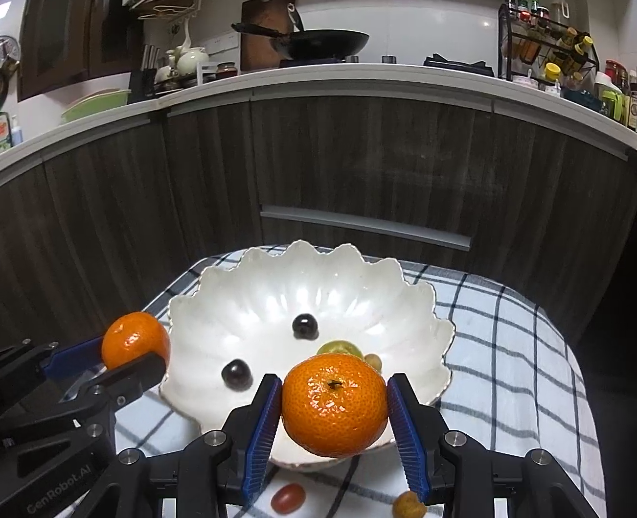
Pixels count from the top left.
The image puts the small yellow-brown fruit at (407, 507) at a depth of 15.2 cm.
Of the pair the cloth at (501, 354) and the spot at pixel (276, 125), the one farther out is the spot at pixel (276, 125).
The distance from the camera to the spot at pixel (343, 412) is 9.8 cm.
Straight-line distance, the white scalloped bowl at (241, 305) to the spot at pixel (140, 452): 30.3 cm.
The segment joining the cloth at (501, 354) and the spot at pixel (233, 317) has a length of 32.6 cm.
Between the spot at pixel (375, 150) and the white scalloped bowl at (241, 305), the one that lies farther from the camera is the spot at pixel (375, 150).
